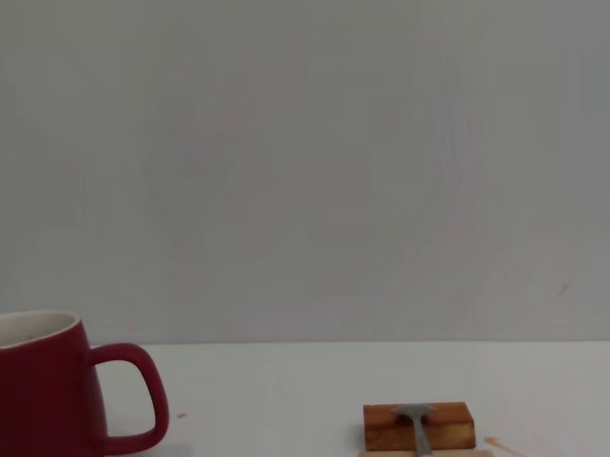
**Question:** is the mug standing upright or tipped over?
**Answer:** upright

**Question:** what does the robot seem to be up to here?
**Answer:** probably handling things on a table

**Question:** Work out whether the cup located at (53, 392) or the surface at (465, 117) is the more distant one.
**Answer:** surface at (465, 117)

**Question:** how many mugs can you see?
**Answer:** just one

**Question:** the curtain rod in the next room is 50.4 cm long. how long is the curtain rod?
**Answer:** the curtain rod is 50.4 cm long.

